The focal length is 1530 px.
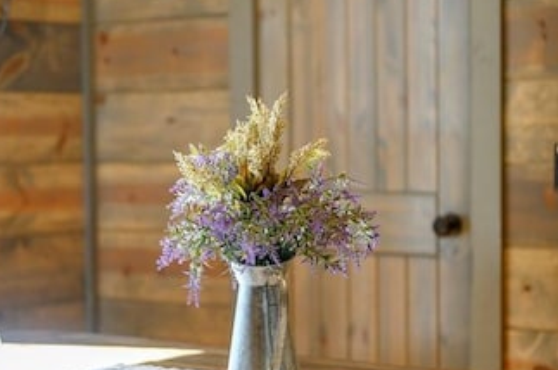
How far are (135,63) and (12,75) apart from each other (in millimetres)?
404

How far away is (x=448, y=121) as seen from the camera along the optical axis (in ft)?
13.8

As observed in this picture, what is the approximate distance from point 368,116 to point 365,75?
118 millimetres

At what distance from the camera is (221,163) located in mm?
2591

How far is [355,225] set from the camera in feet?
8.59

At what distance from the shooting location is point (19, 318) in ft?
15.4

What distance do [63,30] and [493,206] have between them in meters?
1.57

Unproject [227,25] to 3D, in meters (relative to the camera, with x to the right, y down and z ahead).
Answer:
(-0.16, -0.48, 4.63)

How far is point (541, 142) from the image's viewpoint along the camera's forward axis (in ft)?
13.3

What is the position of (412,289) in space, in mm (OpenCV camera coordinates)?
(372, 293, 4296)

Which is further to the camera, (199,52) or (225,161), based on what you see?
(199,52)

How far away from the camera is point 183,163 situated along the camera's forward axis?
8.48 feet

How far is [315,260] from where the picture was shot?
260cm

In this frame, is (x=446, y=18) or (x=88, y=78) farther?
(x=88, y=78)

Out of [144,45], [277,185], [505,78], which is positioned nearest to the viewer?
[277,185]

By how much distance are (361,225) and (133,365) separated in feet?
2.13

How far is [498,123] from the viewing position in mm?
4094

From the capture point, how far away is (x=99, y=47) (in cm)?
492

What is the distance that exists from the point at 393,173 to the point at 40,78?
3.97 ft

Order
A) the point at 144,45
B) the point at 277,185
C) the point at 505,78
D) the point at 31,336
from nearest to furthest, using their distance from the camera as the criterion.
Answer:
the point at 277,185 → the point at 31,336 → the point at 505,78 → the point at 144,45

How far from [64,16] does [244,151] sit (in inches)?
94.9

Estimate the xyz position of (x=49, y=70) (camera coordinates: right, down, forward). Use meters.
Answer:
(-0.73, -0.36, 4.82)

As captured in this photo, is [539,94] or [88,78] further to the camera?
[88,78]
